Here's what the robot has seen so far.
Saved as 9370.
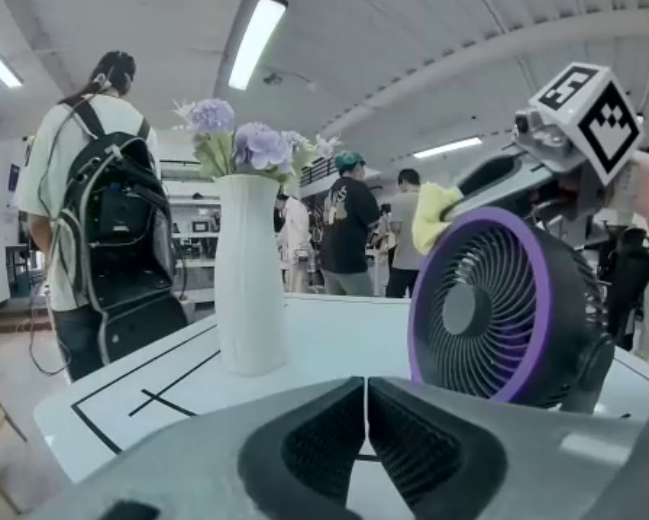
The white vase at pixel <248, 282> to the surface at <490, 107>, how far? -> ~3.68 m
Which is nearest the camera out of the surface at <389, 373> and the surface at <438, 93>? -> That's the surface at <389, 373>.
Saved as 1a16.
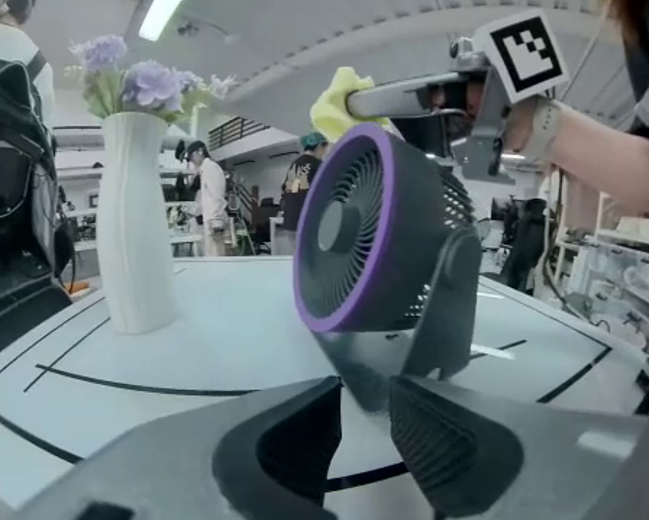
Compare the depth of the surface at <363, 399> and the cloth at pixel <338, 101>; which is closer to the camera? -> The surface at <363, 399> is nearer.
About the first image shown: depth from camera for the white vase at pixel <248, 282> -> The depth is 0.25 m.
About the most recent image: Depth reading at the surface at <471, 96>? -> It's 0.14 m away.
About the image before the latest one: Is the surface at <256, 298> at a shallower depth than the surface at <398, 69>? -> yes
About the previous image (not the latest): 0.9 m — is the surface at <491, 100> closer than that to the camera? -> no
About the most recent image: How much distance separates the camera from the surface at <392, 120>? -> It's 0.20 m away.
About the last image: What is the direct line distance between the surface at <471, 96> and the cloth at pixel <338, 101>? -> I'd say 0.12 m.
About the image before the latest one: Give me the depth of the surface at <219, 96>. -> 2.51 m, roughly.
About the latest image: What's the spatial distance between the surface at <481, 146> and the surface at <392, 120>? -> It comes to 0.10 m.
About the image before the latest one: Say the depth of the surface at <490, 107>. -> About 2.14 m.
